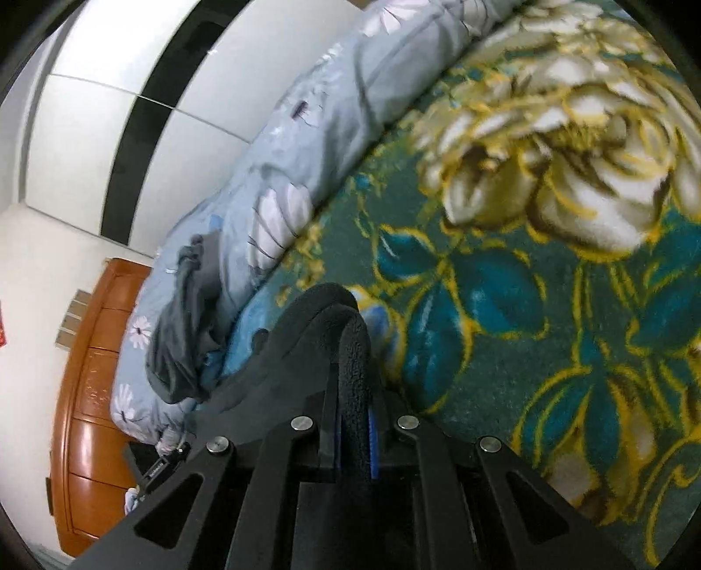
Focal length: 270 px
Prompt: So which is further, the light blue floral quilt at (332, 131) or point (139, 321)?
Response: Point (139, 321).

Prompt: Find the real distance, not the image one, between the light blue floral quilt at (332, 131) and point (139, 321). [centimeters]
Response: Roughly 111.2 cm.

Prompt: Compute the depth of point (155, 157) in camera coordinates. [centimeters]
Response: Roughly 112.1 cm.

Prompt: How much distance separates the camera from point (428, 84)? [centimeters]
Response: Roughly 17.7 cm.

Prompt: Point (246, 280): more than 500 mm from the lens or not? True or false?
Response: False.

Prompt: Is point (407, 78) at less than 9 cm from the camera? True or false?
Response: False.

